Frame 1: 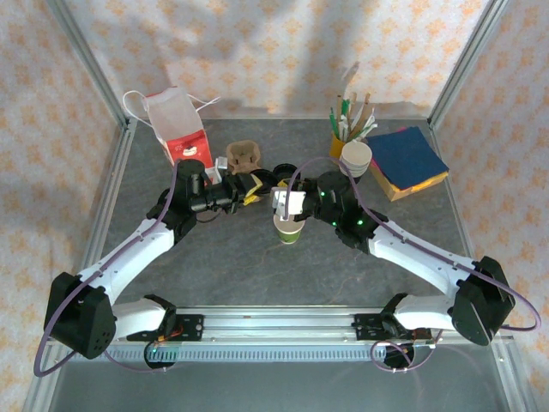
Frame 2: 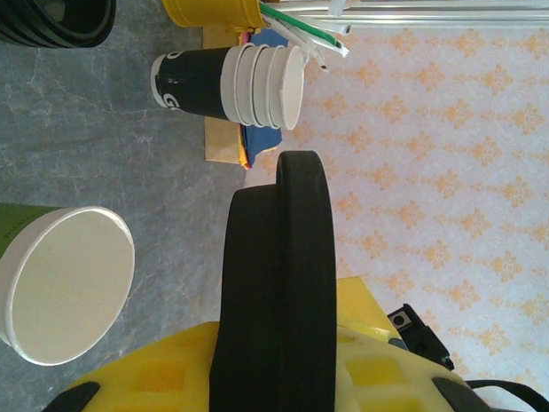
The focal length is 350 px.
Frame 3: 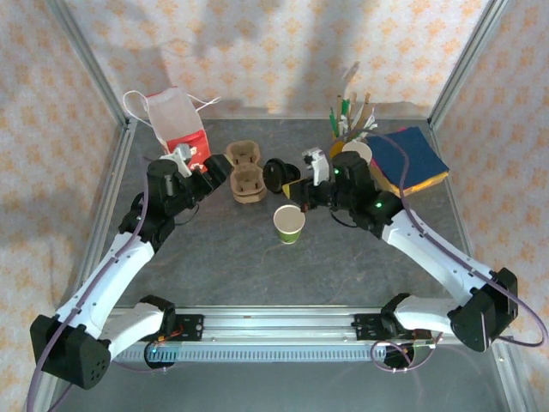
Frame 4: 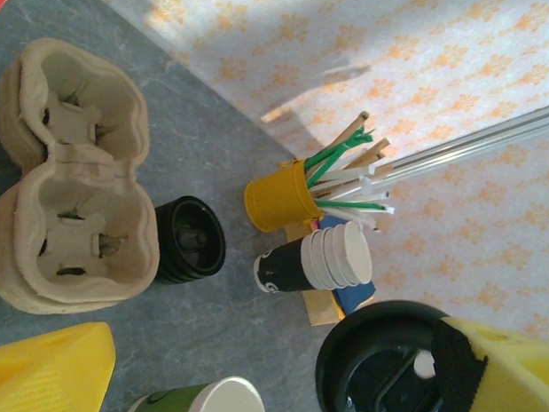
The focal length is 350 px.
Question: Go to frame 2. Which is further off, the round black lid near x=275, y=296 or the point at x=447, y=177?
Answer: point at x=447, y=177

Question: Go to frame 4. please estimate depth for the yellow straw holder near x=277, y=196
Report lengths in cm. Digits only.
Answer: 54.2

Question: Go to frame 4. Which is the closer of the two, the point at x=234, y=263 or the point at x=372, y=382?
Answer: point at x=372, y=382

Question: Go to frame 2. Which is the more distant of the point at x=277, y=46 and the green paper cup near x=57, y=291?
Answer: point at x=277, y=46

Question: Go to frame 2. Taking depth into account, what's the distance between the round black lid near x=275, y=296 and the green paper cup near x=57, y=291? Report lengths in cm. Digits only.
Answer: 18.6

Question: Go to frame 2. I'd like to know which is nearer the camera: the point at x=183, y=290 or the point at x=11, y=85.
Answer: point at x=11, y=85

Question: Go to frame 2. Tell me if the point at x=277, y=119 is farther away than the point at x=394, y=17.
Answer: no

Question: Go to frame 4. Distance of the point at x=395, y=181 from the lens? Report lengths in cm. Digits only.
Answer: 90.0

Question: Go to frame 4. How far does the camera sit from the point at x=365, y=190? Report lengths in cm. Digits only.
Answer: 46.8

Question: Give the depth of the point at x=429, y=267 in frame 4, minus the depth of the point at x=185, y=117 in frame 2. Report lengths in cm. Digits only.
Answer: 30.9

